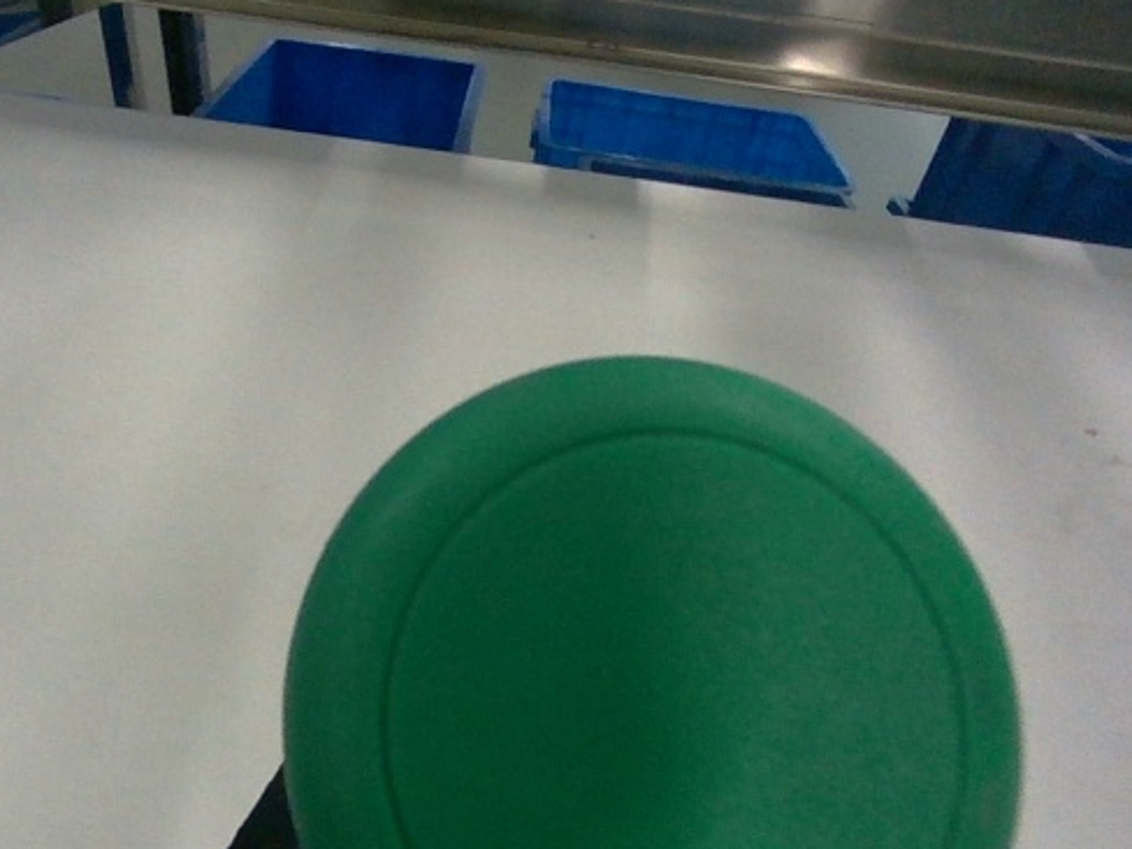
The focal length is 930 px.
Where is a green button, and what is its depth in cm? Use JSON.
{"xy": [655, 701], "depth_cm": 6.5}
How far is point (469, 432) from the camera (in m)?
0.07
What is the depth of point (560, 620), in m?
0.07
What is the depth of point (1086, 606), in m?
0.37
